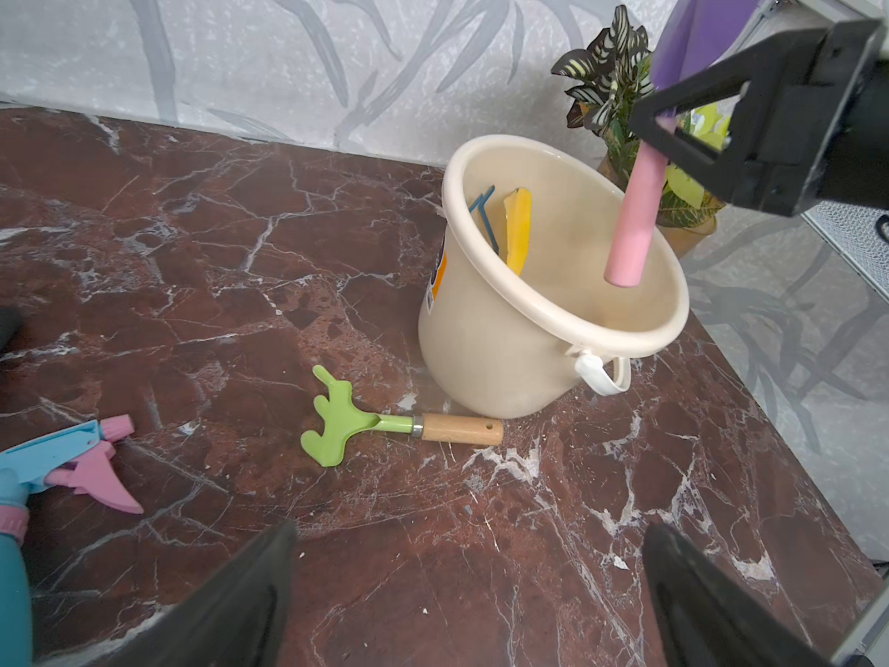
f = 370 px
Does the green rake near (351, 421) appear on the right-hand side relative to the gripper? nope
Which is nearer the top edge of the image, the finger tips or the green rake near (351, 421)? the green rake near (351, 421)
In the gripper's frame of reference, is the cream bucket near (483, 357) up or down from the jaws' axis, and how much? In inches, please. down 2.6
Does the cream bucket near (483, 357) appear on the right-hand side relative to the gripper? yep
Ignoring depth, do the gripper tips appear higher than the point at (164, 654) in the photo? yep
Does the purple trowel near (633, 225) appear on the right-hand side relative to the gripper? yep
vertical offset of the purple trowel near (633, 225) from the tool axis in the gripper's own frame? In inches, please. up 1.3
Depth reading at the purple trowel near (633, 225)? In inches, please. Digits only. 10.0
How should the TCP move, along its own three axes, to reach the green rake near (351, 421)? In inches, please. left 3.9; down 4.8; forward 7.5
